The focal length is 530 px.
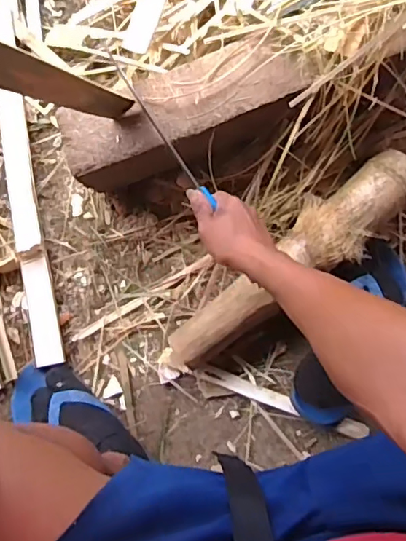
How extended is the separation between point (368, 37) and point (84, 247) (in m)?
0.51

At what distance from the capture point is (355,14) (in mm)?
643

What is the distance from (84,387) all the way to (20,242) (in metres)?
0.24

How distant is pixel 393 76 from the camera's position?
2.228 feet

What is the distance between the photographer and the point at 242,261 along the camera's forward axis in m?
0.57

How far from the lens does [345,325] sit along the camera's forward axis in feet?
1.47

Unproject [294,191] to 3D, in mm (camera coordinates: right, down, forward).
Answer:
(134, -124, 781)

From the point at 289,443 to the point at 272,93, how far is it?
1.593ft

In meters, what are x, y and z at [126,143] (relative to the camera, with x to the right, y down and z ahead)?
(-0.107, -0.180, 0.701)

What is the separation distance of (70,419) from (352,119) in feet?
1.83

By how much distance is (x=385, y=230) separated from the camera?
821mm

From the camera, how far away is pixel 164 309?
32.13 inches

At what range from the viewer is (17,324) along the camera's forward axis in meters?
0.81

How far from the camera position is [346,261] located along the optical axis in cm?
74.1

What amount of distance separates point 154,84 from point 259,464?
0.56 m

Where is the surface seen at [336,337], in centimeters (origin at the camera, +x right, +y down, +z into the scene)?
(10.8, 4.9, 45.2)

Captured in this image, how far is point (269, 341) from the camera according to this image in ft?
2.64

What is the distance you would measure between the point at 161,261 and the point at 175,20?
0.37 metres
